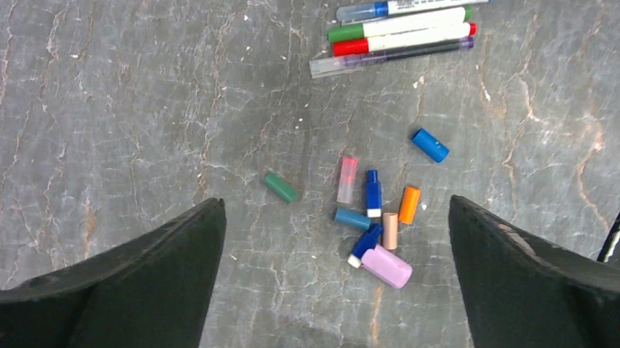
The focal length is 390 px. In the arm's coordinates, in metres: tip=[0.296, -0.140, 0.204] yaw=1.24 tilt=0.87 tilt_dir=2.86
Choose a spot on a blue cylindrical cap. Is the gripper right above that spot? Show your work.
Blue cylindrical cap: at (423, 139)
Where the gripper would land: (349, 175)
Gap right in the picture ≈ 0.063 m
Gap up in the picture ≈ 0.030 m
Picture right, in the arm's axes = (cos(yaw), sin(yaw)) = (cos(1.24), sin(1.24)) = (0.325, 0.946)
Picture up, in the arm's axes = (-sin(yaw), cos(yaw)) = (-0.946, 0.325)
Move = gap right × picture right + gap up × picture up = 0.063 × (0.325, 0.946) + 0.030 × (-0.946, 0.325) = (-0.008, 0.069) m
Goal = tip + move = (0.296, -0.140) + (-0.008, 0.069) = (0.288, -0.071) m
Distance to move = √((-0.008)² + 0.069²) = 0.069 m
Lined up (within 0.02 m)? 0.069 ≥ 0.02, so no
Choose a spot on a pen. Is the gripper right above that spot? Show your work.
Pen: at (333, 66)
Where the gripper would land: (349, 175)
Gap right in the picture ≈ -0.013 m
Gap up in the picture ≈ 0.093 m
Picture right, in the arm's axes = (cos(yaw), sin(yaw)) = (cos(1.24), sin(1.24)) = (0.325, 0.946)
Picture up, in the arm's axes = (-sin(yaw), cos(yaw)) = (-0.946, 0.325)
Move = gap right × picture right + gap up × picture up = -0.013 × (0.325, 0.946) + 0.093 × (-0.946, 0.325) = (-0.092, 0.018) m
Goal = tip + move = (0.296, -0.140) + (-0.092, 0.018) = (0.204, -0.122) m
Distance to move = √((-0.092)² + 0.018²) = 0.094 m
Lined up (within 0.02 m)? 0.094 ≥ 0.02, so no
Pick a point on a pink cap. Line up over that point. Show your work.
Pink cap: at (383, 263)
Where the gripper would land: (349, 175)
Gap right in the picture ≈ 0.029 m
Gap up in the picture ≈ -0.075 m
Picture right, in the arm's axes = (cos(yaw), sin(yaw)) = (cos(1.24), sin(1.24)) = (0.325, 0.946)
Picture up, in the arm's axes = (-sin(yaw), cos(yaw)) = (-0.946, 0.325)
Move = gap right × picture right + gap up × picture up = 0.029 × (0.325, 0.946) + (-0.075) × (-0.946, 0.325) = (0.080, 0.003) m
Goal = tip + move = (0.296, -0.140) + (0.080, 0.003) = (0.376, -0.137) m
Distance to move = √(0.080² + 0.003²) = 0.080 m
Lined up already (within 0.02 m)? 0.080 ≥ 0.02, so no
